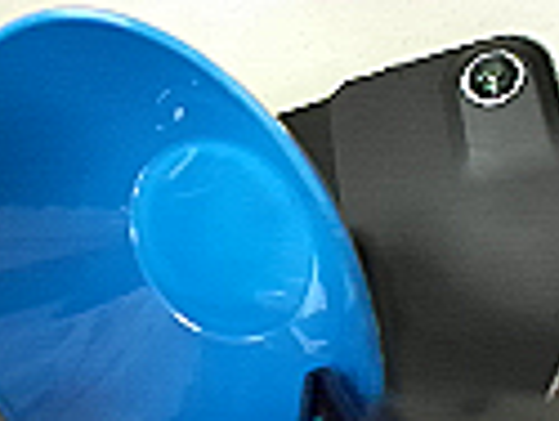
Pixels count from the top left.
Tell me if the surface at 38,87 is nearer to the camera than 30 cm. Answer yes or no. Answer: Yes
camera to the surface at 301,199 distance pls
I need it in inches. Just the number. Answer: 5.5
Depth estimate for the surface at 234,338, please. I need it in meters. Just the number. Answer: 0.180
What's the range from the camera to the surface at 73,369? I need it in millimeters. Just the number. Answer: 184
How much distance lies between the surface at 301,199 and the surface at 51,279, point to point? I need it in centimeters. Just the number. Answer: 12.9
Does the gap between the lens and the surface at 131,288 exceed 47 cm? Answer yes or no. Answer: No
